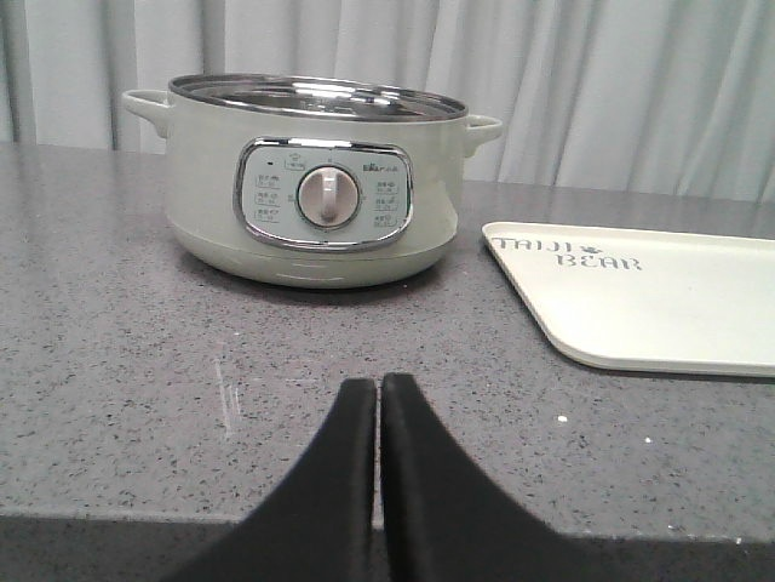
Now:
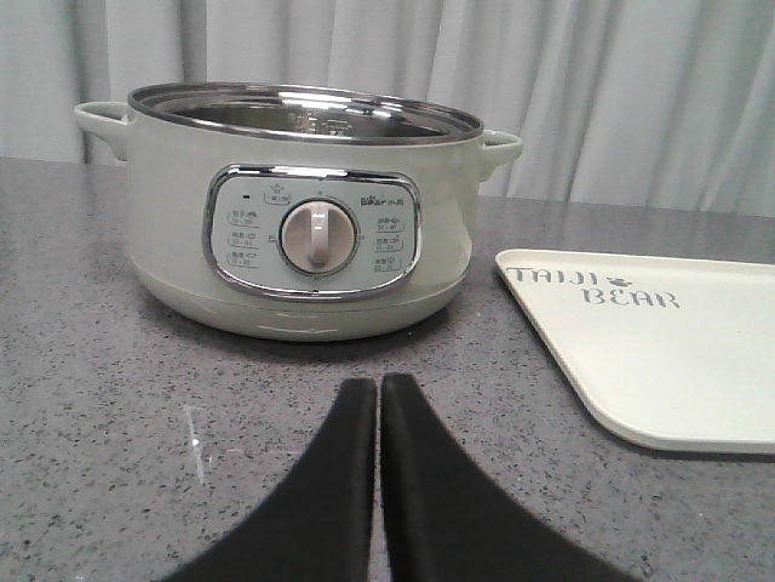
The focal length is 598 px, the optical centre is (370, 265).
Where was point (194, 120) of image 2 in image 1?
[226, 101]
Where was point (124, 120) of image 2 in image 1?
[165, 104]
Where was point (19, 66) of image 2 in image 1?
[56, 61]
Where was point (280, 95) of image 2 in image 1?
[294, 85]
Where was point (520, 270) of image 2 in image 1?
[503, 240]
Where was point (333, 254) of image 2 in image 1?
[340, 211]
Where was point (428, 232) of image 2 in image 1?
[419, 195]
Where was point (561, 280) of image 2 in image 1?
[539, 248]
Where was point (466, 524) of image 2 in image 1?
on the gripper
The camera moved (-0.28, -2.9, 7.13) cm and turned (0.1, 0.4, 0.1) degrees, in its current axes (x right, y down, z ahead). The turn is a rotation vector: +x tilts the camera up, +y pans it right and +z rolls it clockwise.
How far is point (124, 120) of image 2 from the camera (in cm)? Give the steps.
In image 1: (165, 104)
Lens distortion: small
Corrected for the turn = (165, 104) rotated by (-0.1, -0.4, -0.1) degrees = (160, 105)
Disparity in x = 160 − 124 = 36 px
Pixels from centre = 160 − 370 = -210 px
Depth = (focal length × move right − pixels from centre × move ahead) / disparity = (598 × (-0.28) − (-210) × 7.13) / 36 = (-167.44 − (-1497.3)) / 36 = 1329.86 / 36 = 36.9 cm
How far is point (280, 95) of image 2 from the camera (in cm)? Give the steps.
In image 1: (294, 85)
Lens distortion: small
Corrected for the turn = (294, 85) rotated by (-0.1, -0.4, -0.1) degrees = (289, 86)
Disparity in x = 289 − 280 = 9 px, too small to triangulate
Estimated depth ≈ 51.0 cm
